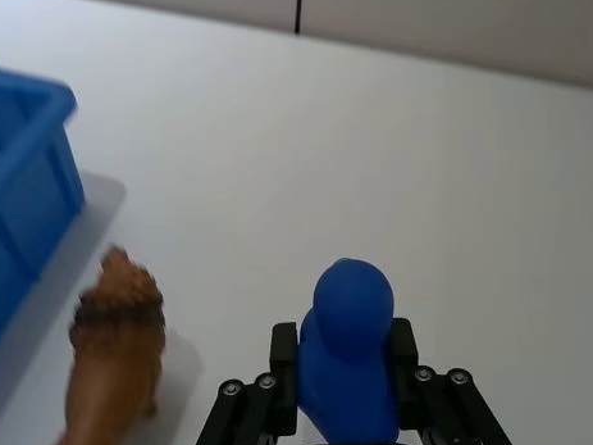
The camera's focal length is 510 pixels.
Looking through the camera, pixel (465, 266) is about 28 cm away.
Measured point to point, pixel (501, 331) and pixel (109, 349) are 19 cm apart.
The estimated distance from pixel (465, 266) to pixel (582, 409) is 9 cm.
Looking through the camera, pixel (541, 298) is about 27 cm away.
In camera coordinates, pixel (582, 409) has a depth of 23 cm.
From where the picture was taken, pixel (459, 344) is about 25 cm away.
